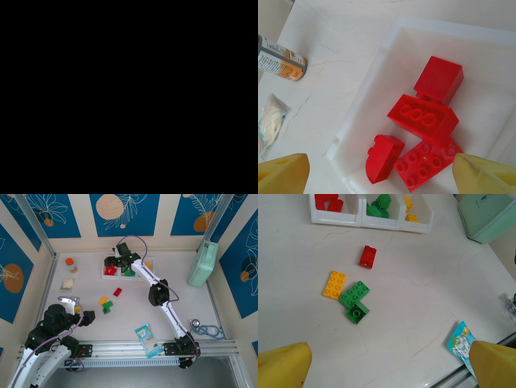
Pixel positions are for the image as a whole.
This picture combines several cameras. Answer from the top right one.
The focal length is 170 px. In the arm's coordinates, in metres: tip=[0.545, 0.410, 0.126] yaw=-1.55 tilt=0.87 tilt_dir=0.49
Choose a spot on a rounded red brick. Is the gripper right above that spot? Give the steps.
Rounded red brick: at (383, 157)
Going straight down, the gripper lands at: (420, 157)
Gap right in the image ≈ -0.036 m
Gap up in the image ≈ 0.001 m
Image right, in the arm's axes = (cos(yaw), sin(yaw)) = (cos(-1.55), sin(-1.55)) = (0.021, -1.000)
Image up, in the arm's axes = (-sin(yaw), cos(yaw)) = (1.000, 0.021)
Move = gap right · image right + gap up · image up = -0.036 · (0.021, -1.000) + 0.001 · (1.000, 0.021) = (0.000, 0.036) m
Goal = tip + move = (0.545, 0.410) + (0.000, 0.036) = (0.545, 0.446) m
Length of the move = √(0.000² + 0.036²) = 0.036 m
Lined up (within 0.02 m)? 0.036 ≥ 0.02, so no
